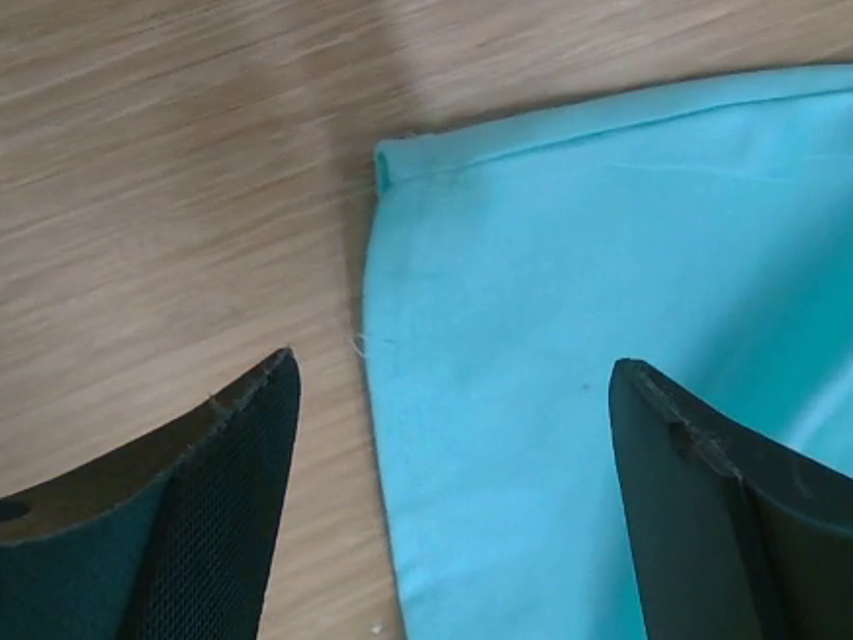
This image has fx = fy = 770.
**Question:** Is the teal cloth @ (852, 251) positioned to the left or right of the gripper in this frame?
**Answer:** Right

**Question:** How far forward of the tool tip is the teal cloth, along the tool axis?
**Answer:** 72 mm

